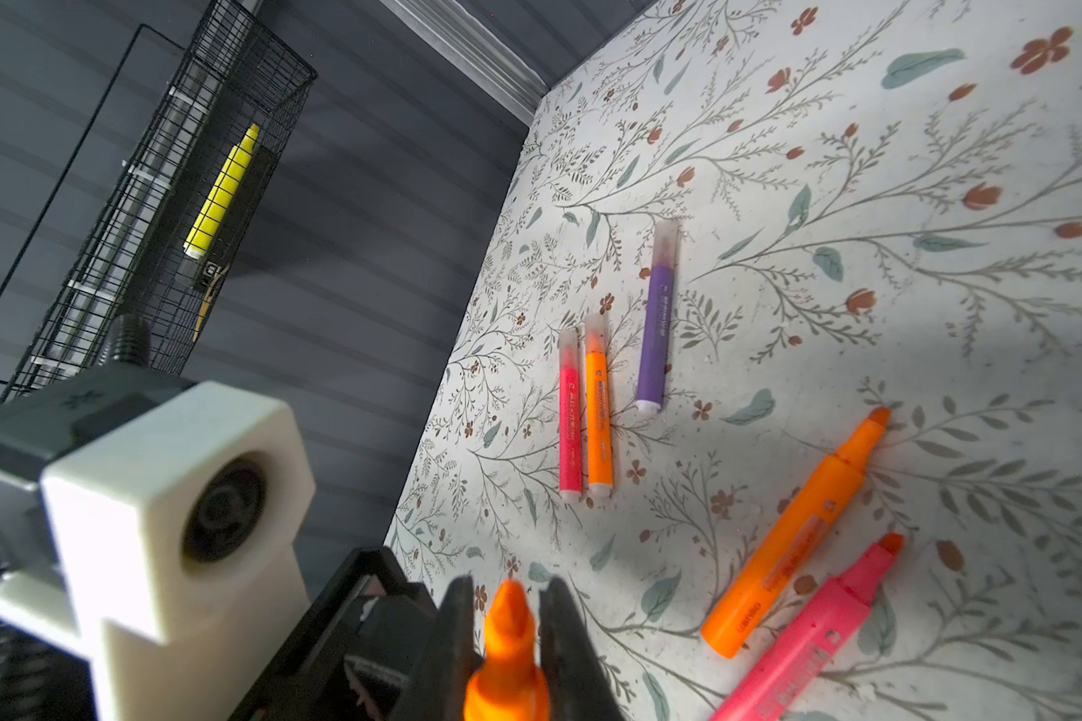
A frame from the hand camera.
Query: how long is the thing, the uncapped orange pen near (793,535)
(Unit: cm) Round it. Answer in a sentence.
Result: Lengthwise, the uncapped orange pen near (793,535) comes in at around 12 cm.
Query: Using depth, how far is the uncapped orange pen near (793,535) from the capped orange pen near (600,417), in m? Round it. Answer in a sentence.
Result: The direct distance between the uncapped orange pen near (793,535) and the capped orange pen near (600,417) works out to 0.13 m.
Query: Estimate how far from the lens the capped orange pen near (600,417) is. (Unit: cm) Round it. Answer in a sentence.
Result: The capped orange pen near (600,417) appears at a camera distance of 29 cm.
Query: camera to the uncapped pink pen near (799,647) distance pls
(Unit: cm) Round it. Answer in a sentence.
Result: The estimated depth of the uncapped pink pen near (799,647) from the camera is 16 cm.
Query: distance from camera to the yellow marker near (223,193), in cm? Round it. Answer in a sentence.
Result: In this image, the depth of the yellow marker near (223,193) is roughly 37 cm.
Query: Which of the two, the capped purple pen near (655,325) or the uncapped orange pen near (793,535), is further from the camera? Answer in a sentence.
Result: Between the capped purple pen near (655,325) and the uncapped orange pen near (793,535), the object deeper in the scene is the capped purple pen.
